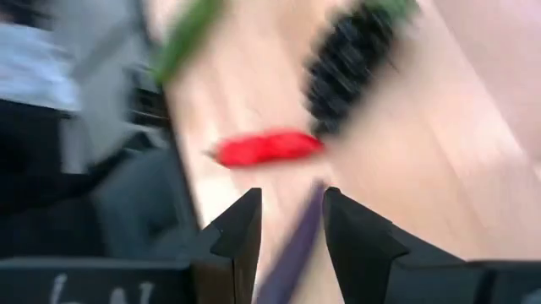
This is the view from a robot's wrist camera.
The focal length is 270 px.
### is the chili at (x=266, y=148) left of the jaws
yes

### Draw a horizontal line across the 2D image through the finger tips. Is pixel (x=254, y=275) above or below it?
below

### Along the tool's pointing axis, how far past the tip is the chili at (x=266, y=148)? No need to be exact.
approximately 17 cm

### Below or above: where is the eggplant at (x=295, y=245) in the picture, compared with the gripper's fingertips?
below

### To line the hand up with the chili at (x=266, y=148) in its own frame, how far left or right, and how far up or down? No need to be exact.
1 cm left, 4 cm down

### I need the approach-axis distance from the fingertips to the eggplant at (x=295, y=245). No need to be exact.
approximately 13 cm

